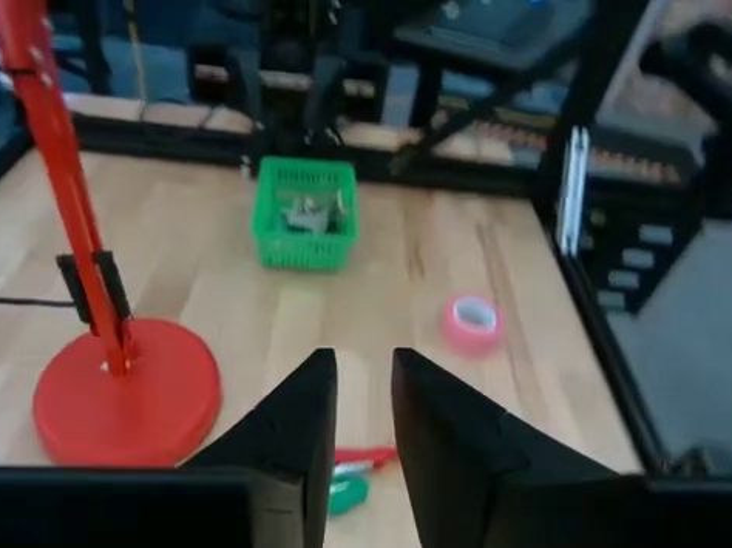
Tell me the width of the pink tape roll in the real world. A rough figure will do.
2 inches.
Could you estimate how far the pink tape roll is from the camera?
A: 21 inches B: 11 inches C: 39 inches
A
